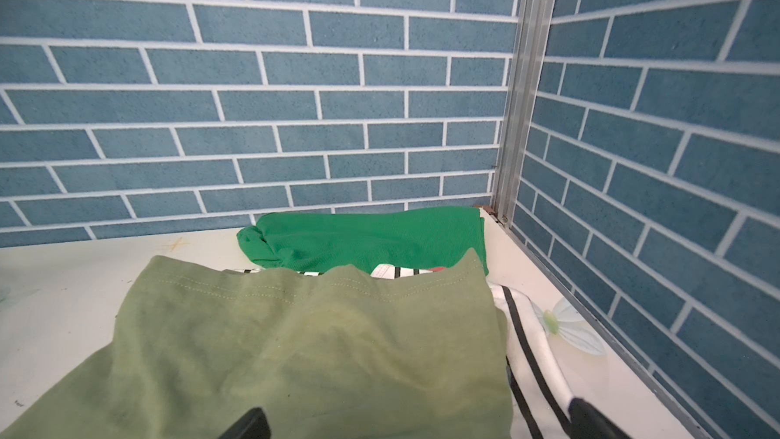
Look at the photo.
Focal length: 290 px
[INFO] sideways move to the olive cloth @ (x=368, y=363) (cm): left by 2.9
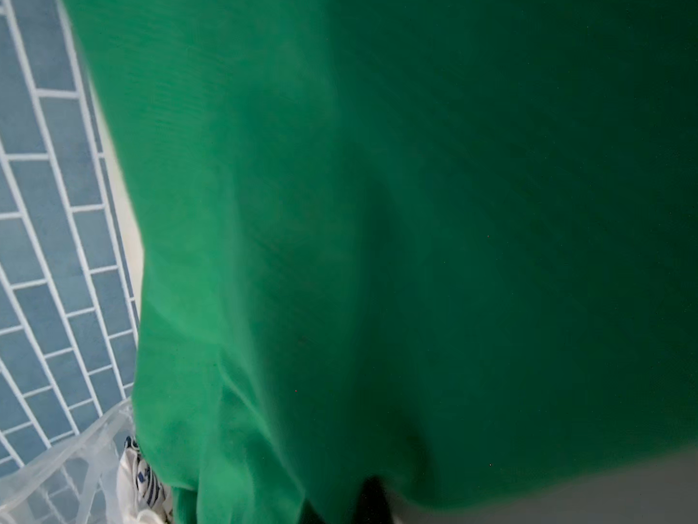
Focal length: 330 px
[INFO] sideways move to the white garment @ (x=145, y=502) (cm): left by 22.3
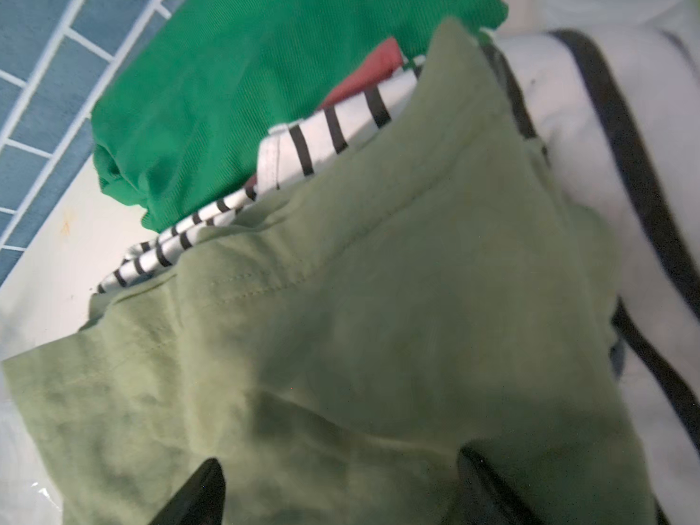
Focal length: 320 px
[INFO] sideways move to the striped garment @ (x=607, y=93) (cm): right by 6.5
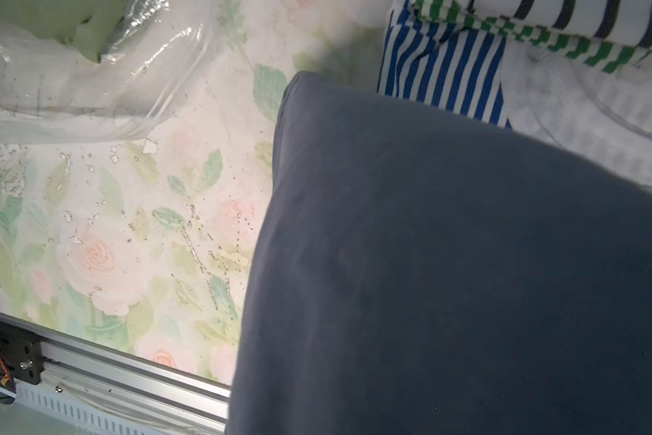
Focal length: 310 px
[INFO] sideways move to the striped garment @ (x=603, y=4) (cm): right by 14.2
